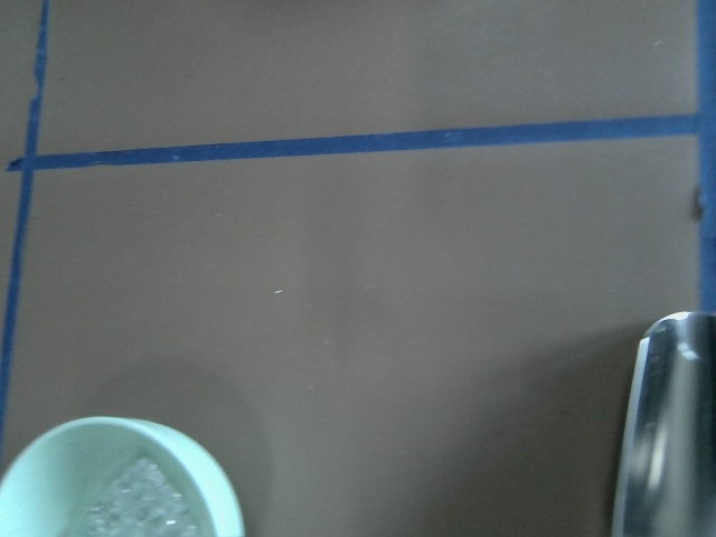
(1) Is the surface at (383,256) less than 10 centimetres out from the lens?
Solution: No
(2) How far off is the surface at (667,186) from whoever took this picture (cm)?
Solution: Roughly 24.8 centimetres.
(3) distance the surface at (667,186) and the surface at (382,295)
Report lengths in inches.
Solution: Around 5.9 inches, point to point.
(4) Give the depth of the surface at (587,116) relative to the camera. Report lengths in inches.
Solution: The camera is 10.2 inches from the surface at (587,116).
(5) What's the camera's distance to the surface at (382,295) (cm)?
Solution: I'd estimate 27.7 centimetres.
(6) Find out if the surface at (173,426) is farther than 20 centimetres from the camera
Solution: Yes
